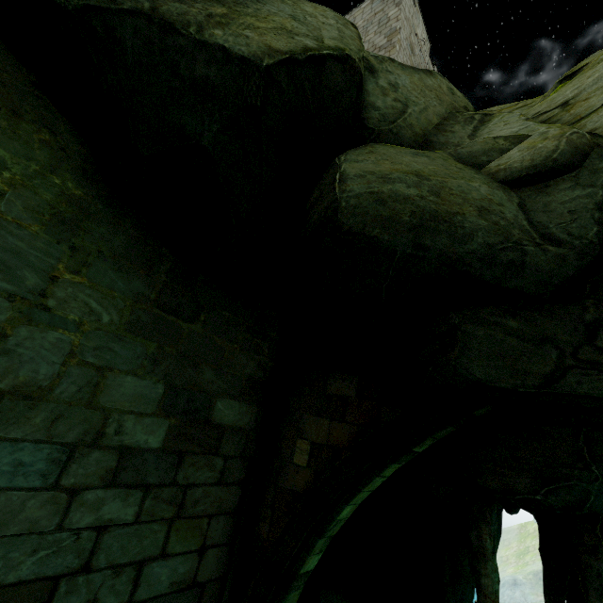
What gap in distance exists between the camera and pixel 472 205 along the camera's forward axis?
3369 mm

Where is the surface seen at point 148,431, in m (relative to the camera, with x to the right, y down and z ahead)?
(-2.06, 1.75, 4.05)

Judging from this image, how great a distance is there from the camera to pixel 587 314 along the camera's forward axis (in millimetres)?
3518

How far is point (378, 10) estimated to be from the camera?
12742 millimetres

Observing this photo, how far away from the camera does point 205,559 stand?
4559 millimetres

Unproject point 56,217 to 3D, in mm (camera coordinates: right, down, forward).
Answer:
(-2808, -965, 3449)

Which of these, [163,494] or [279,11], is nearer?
[279,11]

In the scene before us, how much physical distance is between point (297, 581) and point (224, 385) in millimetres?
3120

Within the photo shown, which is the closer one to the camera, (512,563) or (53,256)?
(53,256)

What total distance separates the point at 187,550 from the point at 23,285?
4147 millimetres

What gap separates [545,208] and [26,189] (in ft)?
19.1

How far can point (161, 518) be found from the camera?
13.4 feet

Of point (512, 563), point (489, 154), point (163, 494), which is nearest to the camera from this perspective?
point (489, 154)

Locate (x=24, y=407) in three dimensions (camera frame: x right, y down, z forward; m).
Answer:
(-2.86, 1.10, 3.12)

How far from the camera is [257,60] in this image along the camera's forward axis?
2918mm

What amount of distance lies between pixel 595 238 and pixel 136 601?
6.94m

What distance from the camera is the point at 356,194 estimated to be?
3.18 m

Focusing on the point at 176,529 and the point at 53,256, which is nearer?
the point at 53,256

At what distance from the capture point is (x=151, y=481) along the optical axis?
4.03 metres

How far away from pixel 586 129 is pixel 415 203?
105 inches

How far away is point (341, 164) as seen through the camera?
351 centimetres

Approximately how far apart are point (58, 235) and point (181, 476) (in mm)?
3569

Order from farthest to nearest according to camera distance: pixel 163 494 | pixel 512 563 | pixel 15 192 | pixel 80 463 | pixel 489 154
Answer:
pixel 512 563 > pixel 163 494 > pixel 489 154 > pixel 80 463 > pixel 15 192
